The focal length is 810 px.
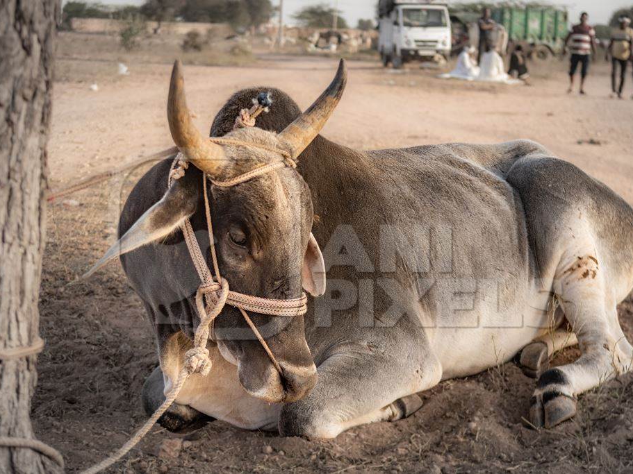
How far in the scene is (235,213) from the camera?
2.94 meters

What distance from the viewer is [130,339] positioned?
4.71m

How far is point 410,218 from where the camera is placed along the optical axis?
4207 mm

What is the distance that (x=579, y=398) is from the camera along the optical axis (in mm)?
3961

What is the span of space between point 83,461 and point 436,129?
32.6 feet

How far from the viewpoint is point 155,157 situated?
10.6 ft

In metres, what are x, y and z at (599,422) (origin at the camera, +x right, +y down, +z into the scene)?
(1.33, 0.87, 3.77)

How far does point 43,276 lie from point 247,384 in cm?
292

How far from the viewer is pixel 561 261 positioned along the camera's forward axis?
4521 mm

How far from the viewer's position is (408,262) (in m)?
4.11

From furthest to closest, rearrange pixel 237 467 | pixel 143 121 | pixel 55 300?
1. pixel 143 121
2. pixel 55 300
3. pixel 237 467

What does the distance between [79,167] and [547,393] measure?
19.4ft

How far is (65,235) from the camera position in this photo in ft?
20.5

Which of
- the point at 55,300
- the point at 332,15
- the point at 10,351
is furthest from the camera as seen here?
the point at 332,15

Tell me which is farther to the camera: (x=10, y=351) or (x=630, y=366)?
(x=630, y=366)

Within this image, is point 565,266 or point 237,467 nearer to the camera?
point 237,467

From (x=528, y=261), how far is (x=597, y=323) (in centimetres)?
51

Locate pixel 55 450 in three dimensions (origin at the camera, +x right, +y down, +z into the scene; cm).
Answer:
(-92, 75, 287)

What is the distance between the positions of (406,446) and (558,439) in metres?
0.70

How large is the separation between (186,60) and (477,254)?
2219 cm

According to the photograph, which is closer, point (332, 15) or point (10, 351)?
point (10, 351)

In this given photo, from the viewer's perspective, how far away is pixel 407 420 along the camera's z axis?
3868mm

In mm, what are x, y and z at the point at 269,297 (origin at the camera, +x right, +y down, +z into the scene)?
(-172, 224, 2997)
